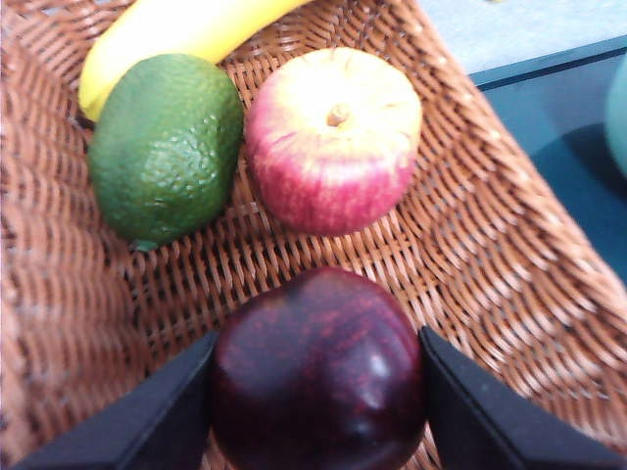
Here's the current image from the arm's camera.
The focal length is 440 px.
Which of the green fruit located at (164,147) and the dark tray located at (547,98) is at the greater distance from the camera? I think the dark tray.
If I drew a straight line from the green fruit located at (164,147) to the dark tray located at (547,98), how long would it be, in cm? Around 22.9 centimetres, point to point.
